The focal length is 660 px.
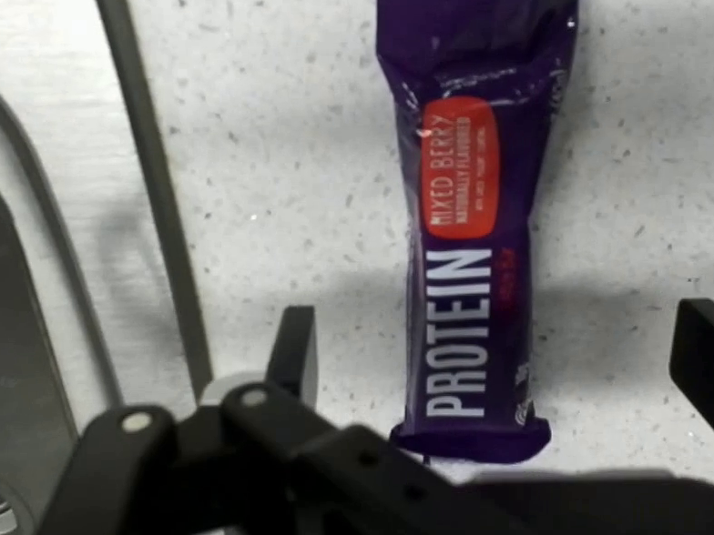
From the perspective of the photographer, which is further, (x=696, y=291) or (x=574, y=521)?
(x=696, y=291)

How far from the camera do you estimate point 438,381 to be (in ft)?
0.61

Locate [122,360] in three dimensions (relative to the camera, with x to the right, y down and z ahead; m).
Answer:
(-0.074, 0.029, 0.211)

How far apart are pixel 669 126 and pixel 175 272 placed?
5.72 inches

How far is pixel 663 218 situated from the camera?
18.8cm

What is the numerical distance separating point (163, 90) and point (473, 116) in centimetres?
8.2

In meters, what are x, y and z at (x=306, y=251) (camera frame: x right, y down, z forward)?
(-0.015, -0.005, 0.197)

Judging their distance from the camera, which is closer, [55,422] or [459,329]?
[459,329]

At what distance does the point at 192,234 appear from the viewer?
0.640ft

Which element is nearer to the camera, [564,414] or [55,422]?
[564,414]

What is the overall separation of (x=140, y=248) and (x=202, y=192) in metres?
0.03

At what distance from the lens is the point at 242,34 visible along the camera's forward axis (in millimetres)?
170

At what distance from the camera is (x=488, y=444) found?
0.628 ft

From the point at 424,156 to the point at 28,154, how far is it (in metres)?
0.11

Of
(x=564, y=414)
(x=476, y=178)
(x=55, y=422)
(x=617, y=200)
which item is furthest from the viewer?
(x=55, y=422)

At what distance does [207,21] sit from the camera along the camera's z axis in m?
0.17

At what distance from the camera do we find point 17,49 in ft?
0.56

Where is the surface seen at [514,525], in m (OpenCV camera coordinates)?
(0.018, 0.030, 0.077)

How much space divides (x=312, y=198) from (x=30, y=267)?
90mm

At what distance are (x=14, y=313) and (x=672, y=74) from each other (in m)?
0.33

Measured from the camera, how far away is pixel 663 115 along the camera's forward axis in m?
0.17

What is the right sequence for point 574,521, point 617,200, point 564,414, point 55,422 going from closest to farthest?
point 574,521, point 617,200, point 564,414, point 55,422

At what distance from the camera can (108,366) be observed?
0.699 feet
